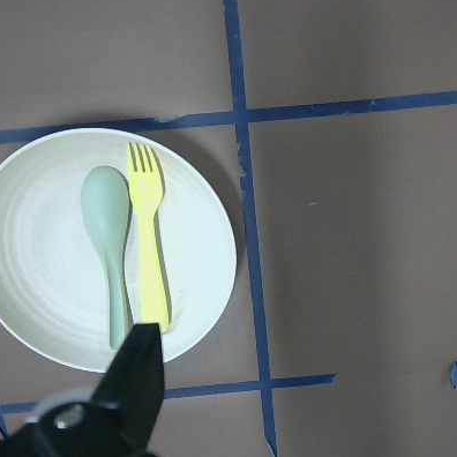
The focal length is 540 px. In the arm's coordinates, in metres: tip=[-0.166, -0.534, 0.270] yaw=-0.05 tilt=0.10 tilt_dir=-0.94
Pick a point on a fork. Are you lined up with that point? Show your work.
Fork: pixel (150, 252)
Going straight down, the gripper lands at: (284, 155)
Gap right in the image ~ -0.107 m
Gap up in the image ~ -0.071 m
Image right, in the arm's axes = (cos(yaw), sin(yaw)) = (cos(-0.05), sin(-0.05)) = (0.999, -0.050)
Image up, in the arm's axes = (-sin(yaw), cos(yaw)) = (0.050, 0.999)
Move = gap right * image right + gap up * image up = -0.107 * (0.999, -0.050) + (-0.071) * (0.050, 0.999) = (-0.110, -0.066) m
New position = tip + move = (-0.166, -0.534) + (-0.110, -0.066) = (-0.276, -0.600) m
Distance to move = sqrt((-0.110)**2 + (-0.066)**2) = 0.128 m
Lined up (within 0.02 m)? 0.128 >= 0.02, so no
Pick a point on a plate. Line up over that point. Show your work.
Plate: pixel (34, 274)
Going straight down, the gripper lands at: (284, 155)
Gap right in the image ~ -0.206 m
Gap up in the image ~ -0.092 m
Image right, in the arm's axes = (cos(yaw), sin(yaw)) = (cos(-0.05), sin(-0.05)) = (0.999, -0.050)
Image up, in the arm's axes = (-sin(yaw), cos(yaw)) = (0.050, 0.999)
Move = gap right * image right + gap up * image up = -0.206 * (0.999, -0.050) + (-0.092) * (0.050, 0.999) = (-0.210, -0.082) m
New position = tip + move = (-0.166, -0.534) + (-0.210, -0.082) = (-0.376, -0.616) m
Distance to move = sqrt((-0.210)**2 + (-0.082)**2) = 0.225 m
Lined up already (within 0.02 m)? 0.225 >= 0.02, so no
